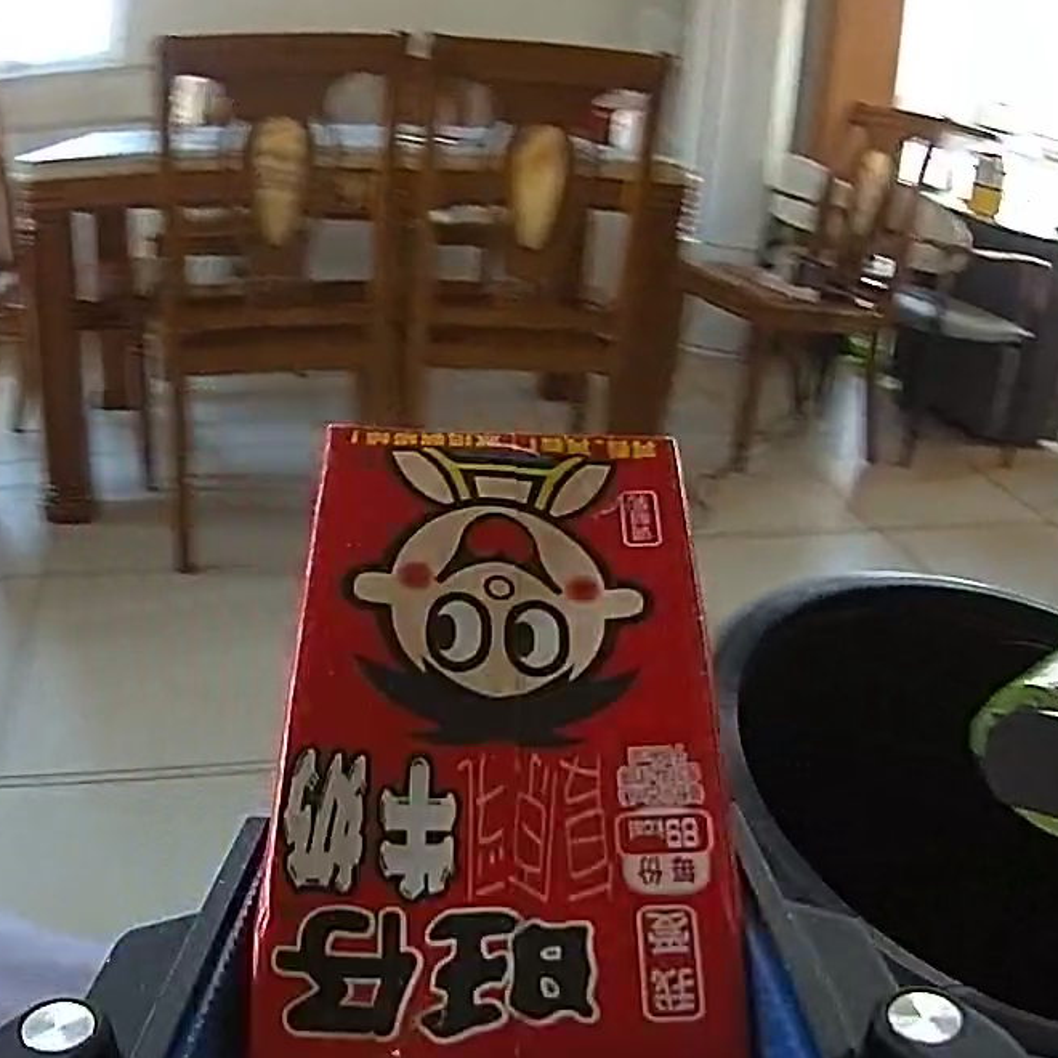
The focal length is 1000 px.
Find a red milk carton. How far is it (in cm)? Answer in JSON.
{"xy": [500, 922], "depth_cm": 9.3}
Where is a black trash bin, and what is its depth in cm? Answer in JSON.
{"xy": [848, 683], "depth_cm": 44.3}
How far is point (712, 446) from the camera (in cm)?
267.5
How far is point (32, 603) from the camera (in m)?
1.688
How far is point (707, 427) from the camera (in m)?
2.810
